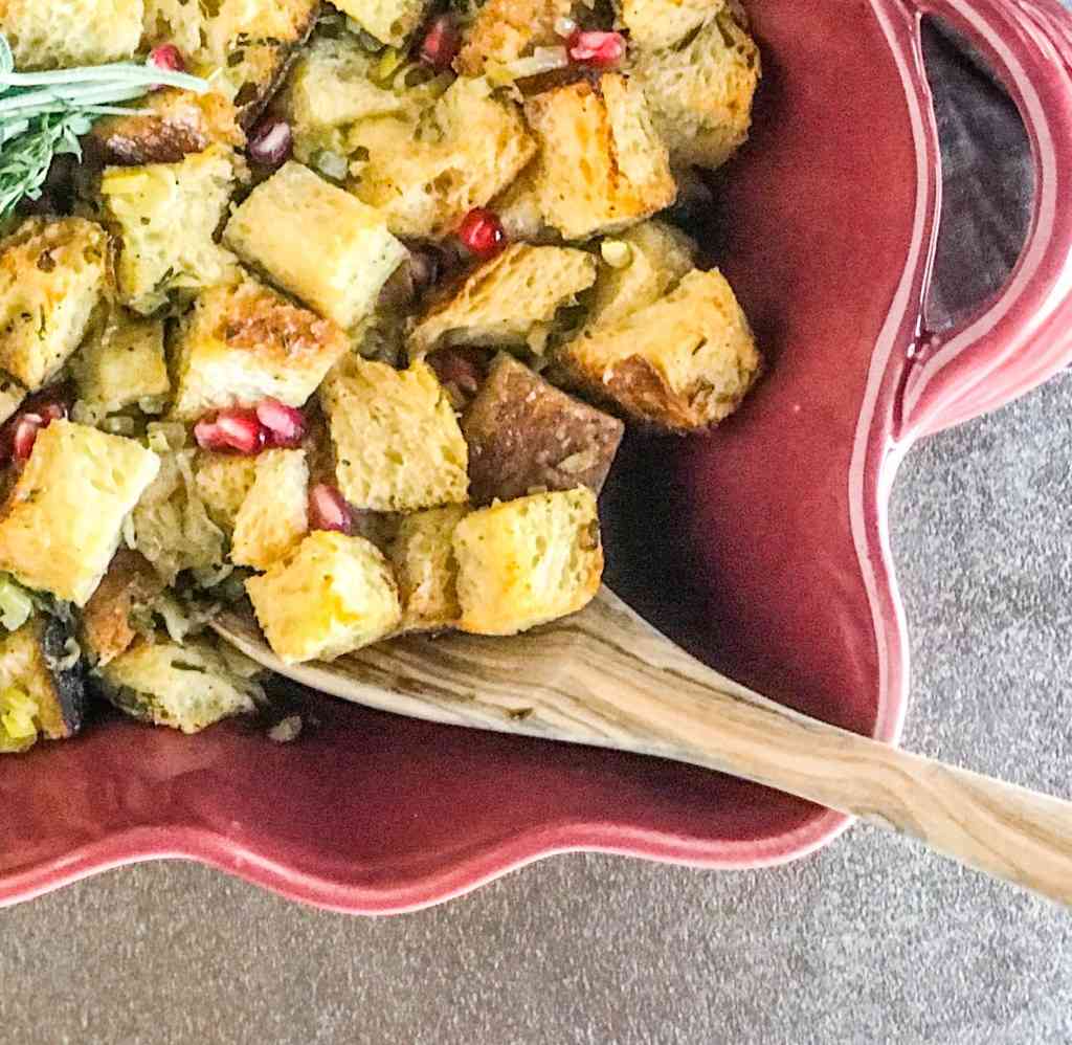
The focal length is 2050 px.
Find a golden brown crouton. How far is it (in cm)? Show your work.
Location: (672, 356)
Opposite edges: (570, 377), (754, 341)
Size in the image = sqrt((754 - 570)^2 + (377 - 341)^2) = 187 px
Actual size ≈ 3.3 cm
Distance from the camera = focal length * actual size / size in the image = 2050 * 3.3 / 187 = 36.2 cm
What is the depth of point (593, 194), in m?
0.360
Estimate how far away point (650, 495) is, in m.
0.384
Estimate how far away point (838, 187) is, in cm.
35.3
